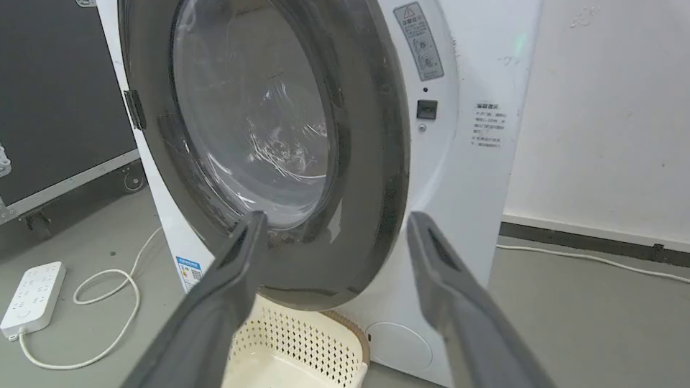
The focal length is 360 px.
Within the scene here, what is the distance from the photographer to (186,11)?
45.3 centimetres

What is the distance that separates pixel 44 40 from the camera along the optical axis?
3.112 feet

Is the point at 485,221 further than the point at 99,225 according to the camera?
No

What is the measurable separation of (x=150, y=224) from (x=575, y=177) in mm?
1268

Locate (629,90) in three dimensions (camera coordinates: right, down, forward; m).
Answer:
(0.612, -0.224, 0.775)

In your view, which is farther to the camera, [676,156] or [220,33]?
[676,156]

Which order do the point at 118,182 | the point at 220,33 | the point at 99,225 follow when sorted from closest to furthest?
1. the point at 220,33
2. the point at 99,225
3. the point at 118,182

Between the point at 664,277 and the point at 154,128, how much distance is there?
1150mm

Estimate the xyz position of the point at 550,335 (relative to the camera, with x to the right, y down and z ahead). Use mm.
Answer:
(415, 286, 719)

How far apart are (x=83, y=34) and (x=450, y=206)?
123.8cm

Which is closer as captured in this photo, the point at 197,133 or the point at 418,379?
the point at 197,133

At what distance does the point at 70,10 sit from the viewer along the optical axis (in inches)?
39.43

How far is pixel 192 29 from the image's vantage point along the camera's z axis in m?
0.469

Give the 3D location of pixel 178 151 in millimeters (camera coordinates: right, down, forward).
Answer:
(-267, -68, 556)

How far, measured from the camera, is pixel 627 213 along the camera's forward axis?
0.879 metres

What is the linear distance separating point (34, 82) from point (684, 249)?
1.762 metres

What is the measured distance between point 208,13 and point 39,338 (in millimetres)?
806

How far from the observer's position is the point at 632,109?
78.7cm

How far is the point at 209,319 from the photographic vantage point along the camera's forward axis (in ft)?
0.247

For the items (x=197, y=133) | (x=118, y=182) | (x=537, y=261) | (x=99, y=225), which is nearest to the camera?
(x=197, y=133)

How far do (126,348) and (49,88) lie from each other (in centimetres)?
80.7

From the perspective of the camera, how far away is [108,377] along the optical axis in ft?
2.111

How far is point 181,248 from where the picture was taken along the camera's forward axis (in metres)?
0.721
